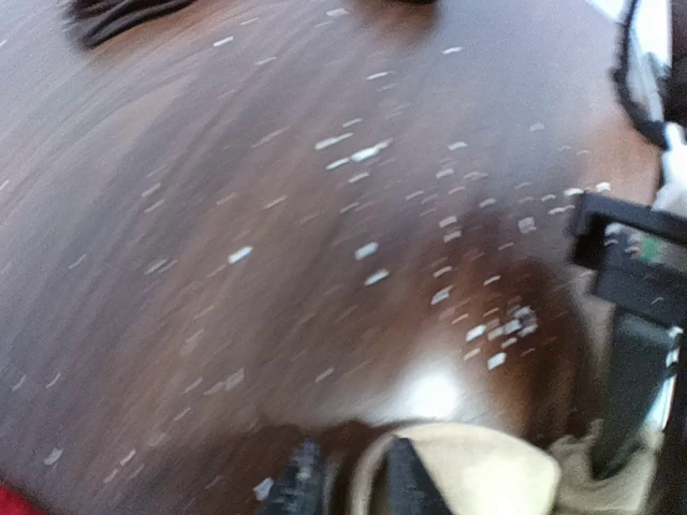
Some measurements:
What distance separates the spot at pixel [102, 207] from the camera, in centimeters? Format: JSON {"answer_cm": 10.4}
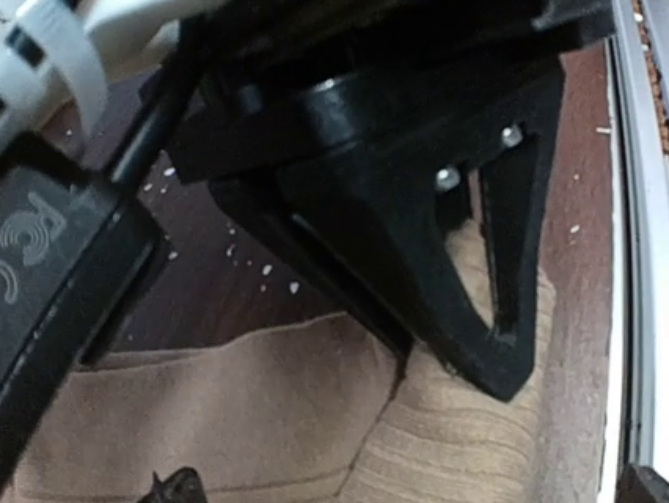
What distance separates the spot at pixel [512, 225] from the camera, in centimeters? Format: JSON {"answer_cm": 11.3}
